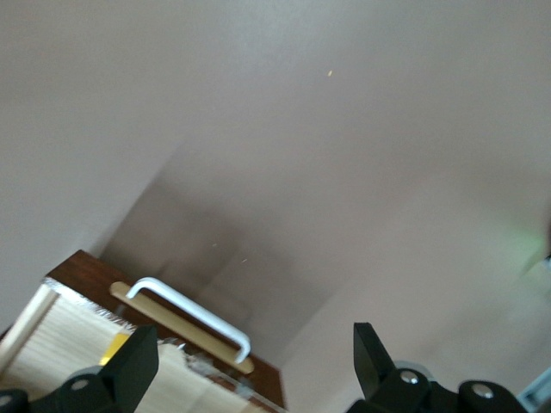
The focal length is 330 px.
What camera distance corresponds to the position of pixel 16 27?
43.3 cm

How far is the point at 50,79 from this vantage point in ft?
1.484

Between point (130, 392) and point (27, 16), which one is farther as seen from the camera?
point (27, 16)

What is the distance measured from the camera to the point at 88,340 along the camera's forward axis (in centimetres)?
42.9

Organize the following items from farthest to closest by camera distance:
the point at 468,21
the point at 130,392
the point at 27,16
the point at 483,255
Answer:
the point at 483,255 > the point at 468,21 > the point at 27,16 > the point at 130,392

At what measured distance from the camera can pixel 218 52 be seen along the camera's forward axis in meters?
0.457

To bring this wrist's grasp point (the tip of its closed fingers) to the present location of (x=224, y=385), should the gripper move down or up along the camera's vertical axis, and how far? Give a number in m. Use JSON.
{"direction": "down", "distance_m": 0.150}

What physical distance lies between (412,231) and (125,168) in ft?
1.526

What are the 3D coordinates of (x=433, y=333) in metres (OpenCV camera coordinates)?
(0.289, 0.233, 0.614)

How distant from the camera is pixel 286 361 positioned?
23.96 inches

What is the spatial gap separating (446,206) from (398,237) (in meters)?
0.093

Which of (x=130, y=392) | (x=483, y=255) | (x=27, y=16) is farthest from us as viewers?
(x=483, y=255)

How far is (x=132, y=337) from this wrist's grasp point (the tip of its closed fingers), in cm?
5.7

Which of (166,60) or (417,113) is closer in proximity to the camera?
(166,60)

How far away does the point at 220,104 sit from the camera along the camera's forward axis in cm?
47.6

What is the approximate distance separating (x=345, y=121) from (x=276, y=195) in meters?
0.152

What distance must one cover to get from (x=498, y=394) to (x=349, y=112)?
0.445 metres

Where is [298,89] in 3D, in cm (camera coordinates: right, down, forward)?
(3.0, -16.9, 47.7)

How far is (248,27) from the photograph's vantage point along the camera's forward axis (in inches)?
17.71

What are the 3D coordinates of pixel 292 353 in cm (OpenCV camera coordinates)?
(2.7, 26.5, 60.5)

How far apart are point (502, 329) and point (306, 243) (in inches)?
16.66

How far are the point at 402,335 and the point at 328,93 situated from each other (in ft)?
1.478

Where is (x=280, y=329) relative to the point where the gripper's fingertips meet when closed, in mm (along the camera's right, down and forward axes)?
(15, 157, 425)

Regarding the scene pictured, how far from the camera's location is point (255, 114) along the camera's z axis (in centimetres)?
48.3

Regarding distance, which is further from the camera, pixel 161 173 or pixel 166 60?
pixel 161 173

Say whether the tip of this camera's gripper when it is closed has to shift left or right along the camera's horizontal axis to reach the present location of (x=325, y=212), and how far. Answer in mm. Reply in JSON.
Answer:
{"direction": "right", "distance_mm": 88}

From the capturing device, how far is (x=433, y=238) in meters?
0.558
